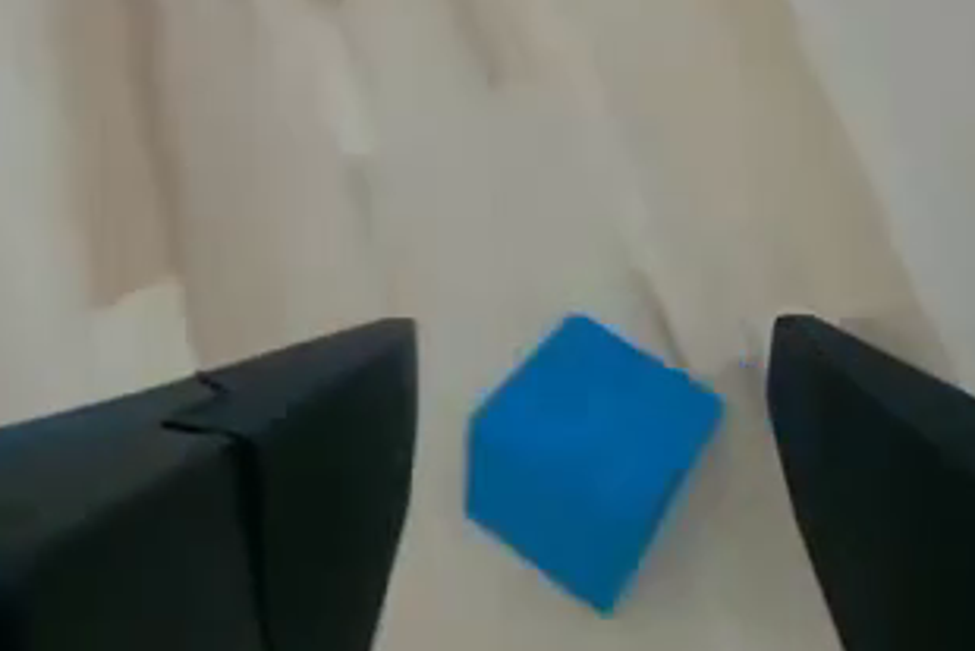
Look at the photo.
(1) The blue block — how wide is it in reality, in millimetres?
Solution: It's about 34mm across.
